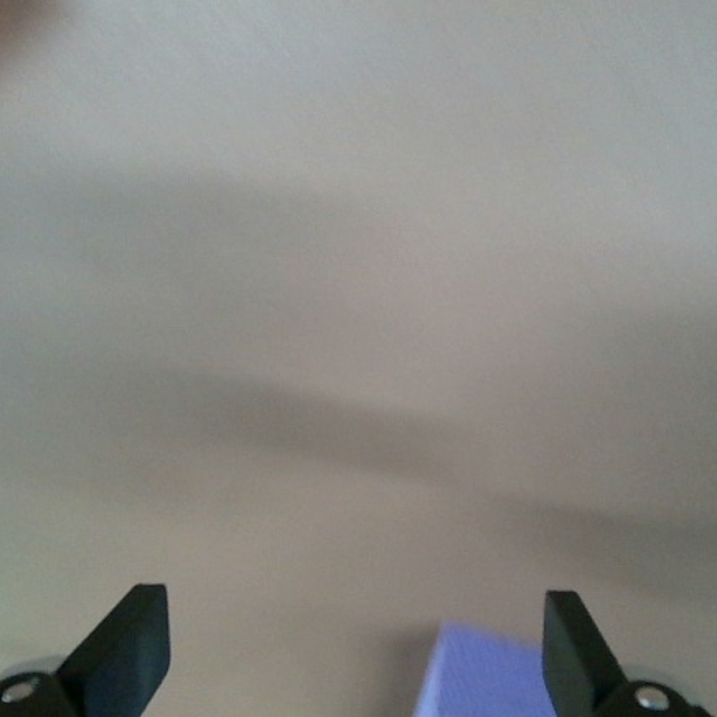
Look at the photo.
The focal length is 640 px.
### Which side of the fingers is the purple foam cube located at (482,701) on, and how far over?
Right 46 mm.

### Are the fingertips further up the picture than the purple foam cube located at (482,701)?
Yes.

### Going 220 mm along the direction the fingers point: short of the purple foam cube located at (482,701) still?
No.

